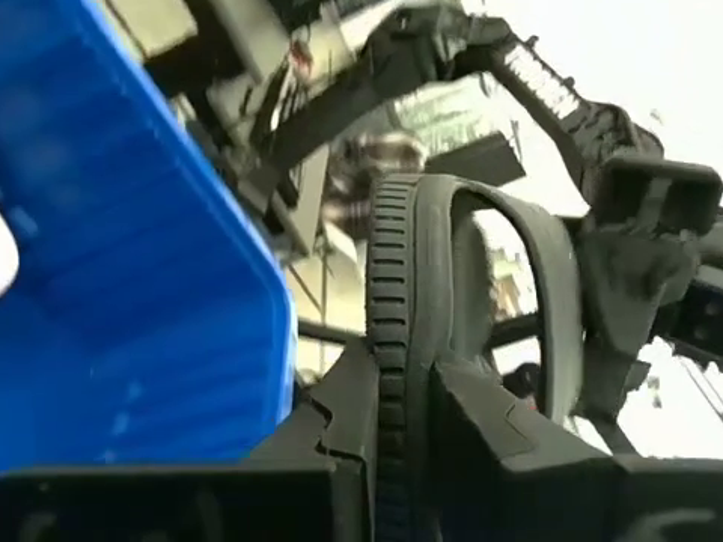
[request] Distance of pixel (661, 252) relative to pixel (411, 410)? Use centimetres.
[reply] 24.9 centimeters
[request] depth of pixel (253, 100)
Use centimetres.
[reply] 91.1 centimeters
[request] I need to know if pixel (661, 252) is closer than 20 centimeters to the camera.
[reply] No
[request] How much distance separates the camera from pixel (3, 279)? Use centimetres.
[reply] 31.5 centimeters
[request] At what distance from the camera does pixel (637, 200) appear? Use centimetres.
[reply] 28.2 centimeters
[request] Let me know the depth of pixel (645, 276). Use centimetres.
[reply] 28.2 centimeters
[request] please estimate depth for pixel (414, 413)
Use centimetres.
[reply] 9.4 centimeters
